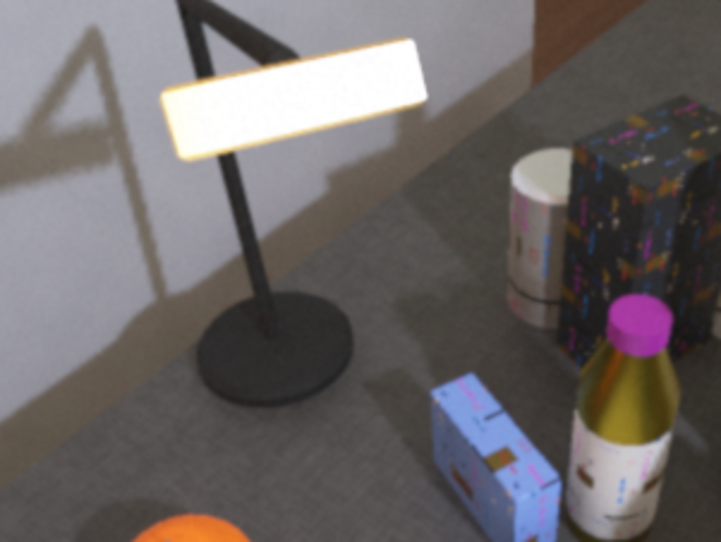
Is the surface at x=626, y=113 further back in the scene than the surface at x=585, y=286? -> yes
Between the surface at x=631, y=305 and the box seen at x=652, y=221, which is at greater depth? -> The farther one is the box seen at x=652, y=221.
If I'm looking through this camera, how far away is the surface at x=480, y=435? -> 49 cm from the camera.
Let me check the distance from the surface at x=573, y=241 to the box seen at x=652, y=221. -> Roughly 7 cm.
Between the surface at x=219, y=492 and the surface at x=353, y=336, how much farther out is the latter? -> Around 10 cm, I think.
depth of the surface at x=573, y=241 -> It's about 55 cm away.
